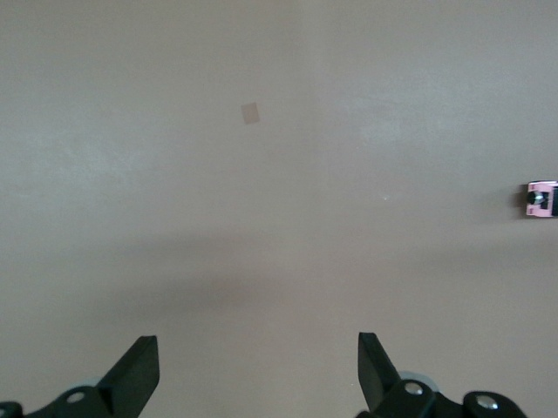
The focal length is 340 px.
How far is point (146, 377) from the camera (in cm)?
13.8
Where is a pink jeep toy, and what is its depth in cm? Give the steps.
Pixel: (541, 192)
Edge pixels: (542, 181), (542, 216)
Apparent size = 216 - 181 = 35 px
Real size ≈ 5.2 cm
Depth = focal length × real size / apparent size = 340 × 5.2 / 35 = 50.5 cm
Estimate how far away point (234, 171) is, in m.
0.525
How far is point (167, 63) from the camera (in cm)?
50.8
